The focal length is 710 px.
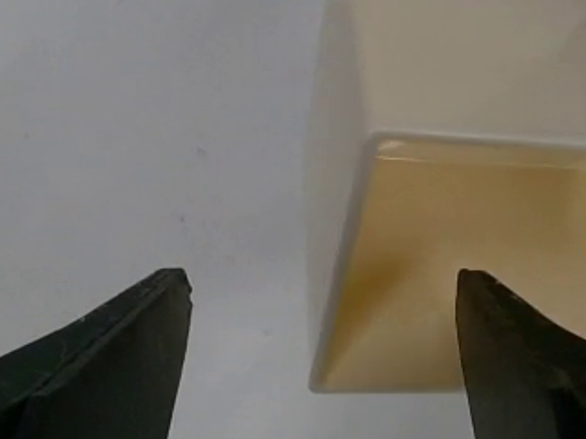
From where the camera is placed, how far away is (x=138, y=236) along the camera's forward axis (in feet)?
1.18

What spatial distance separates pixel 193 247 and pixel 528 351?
0.883 ft

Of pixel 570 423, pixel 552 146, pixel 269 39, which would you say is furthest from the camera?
pixel 269 39

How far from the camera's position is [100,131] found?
0.36 m

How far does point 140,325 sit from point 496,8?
0.08 m

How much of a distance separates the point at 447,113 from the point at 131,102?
276mm

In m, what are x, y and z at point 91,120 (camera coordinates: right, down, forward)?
(-0.100, -0.050, 0.362)

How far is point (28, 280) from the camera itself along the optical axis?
0.37m

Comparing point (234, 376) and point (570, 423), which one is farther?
point (234, 376)

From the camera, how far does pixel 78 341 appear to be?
0.345 ft

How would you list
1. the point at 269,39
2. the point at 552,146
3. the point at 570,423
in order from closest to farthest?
1. the point at 570,423
2. the point at 552,146
3. the point at 269,39

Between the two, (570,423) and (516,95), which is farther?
(516,95)

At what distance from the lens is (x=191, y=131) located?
35.0 cm

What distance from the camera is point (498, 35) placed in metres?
0.12

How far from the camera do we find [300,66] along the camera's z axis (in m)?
0.34

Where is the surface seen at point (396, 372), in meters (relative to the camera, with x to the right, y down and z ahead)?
(0.025, 0.036, 0.168)

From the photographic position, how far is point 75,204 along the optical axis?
0.37 m

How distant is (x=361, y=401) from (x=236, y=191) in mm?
116

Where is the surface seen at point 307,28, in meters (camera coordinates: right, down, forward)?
(0.007, -0.090, 0.334)

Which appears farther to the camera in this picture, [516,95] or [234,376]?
[234,376]

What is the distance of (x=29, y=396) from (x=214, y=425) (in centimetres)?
28.0

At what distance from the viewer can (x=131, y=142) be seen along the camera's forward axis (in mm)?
357

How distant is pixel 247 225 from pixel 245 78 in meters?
0.07
